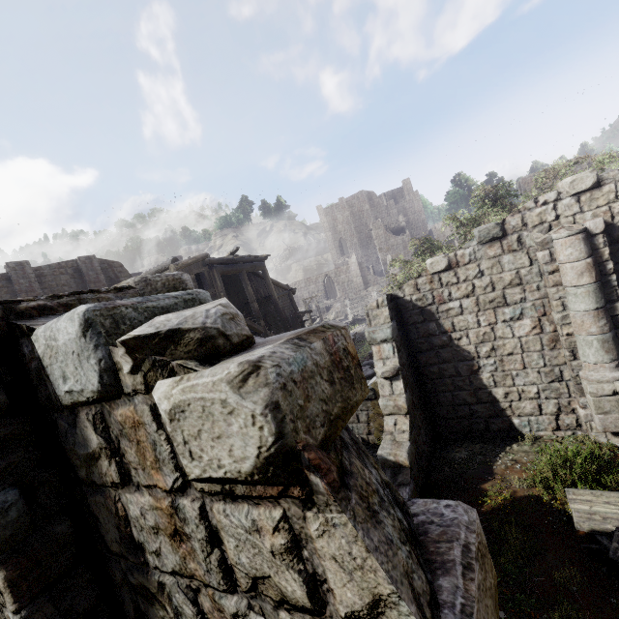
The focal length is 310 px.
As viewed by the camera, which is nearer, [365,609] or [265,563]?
[365,609]

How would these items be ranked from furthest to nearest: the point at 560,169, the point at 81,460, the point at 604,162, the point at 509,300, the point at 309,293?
the point at 309,293, the point at 560,169, the point at 604,162, the point at 509,300, the point at 81,460

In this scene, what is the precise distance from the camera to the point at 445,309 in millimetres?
9516

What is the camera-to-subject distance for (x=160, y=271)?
15.8 meters

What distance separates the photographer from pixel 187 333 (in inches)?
51.3

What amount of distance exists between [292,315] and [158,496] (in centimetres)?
1788

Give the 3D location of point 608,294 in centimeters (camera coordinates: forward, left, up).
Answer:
(746, -722, 36)

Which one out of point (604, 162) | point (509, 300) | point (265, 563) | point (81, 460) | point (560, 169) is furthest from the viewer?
point (560, 169)

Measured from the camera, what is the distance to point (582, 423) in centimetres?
848

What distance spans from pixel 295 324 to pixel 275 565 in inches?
718

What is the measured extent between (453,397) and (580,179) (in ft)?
22.1

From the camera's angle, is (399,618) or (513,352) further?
(513,352)

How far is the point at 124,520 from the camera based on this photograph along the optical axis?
1707mm

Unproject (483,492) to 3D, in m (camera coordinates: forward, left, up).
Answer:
(7.58, -4.25, -4.49)

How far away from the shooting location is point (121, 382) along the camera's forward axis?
1.43 m

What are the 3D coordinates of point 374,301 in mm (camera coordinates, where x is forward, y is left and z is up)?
(9602, -2025, 255)

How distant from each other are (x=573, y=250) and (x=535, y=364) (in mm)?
3242

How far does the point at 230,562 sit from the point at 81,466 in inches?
44.2

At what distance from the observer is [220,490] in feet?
4.13

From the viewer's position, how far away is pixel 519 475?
7777mm

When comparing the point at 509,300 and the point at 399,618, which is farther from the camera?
the point at 509,300

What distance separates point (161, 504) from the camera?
1493 millimetres

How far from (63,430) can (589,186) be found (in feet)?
34.6
